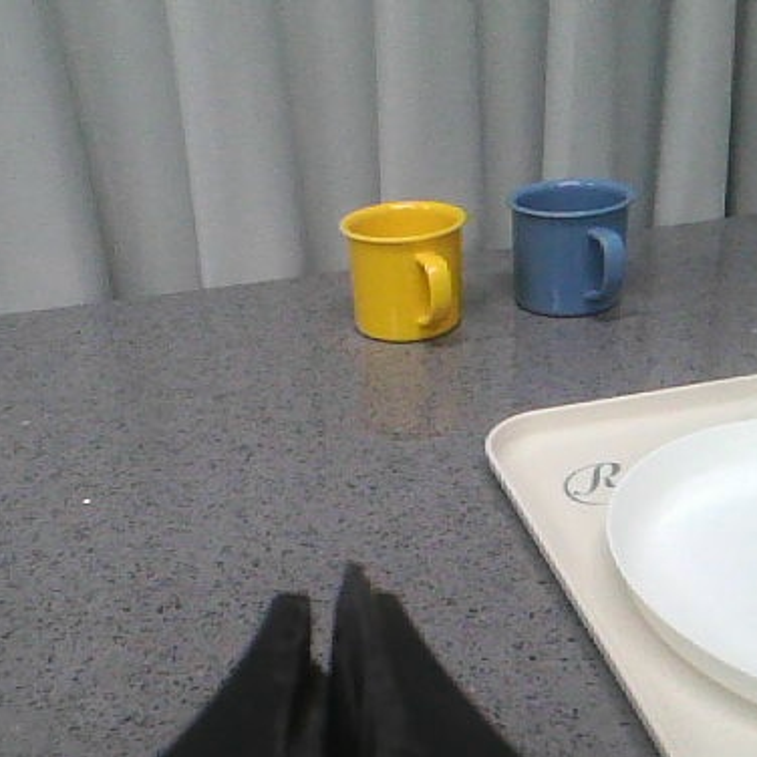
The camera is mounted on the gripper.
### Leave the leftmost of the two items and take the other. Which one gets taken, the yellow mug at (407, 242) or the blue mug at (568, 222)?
The blue mug

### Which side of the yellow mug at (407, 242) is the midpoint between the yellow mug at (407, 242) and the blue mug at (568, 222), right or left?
Right

